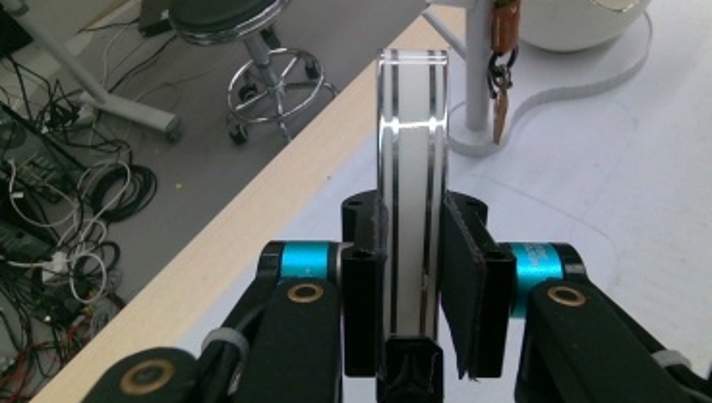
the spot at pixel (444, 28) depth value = 317 millimeters
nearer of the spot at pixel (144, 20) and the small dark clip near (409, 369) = the small dark clip near (409, 369)
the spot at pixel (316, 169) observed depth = 425 millimeters
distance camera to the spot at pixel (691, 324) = 258 millimeters
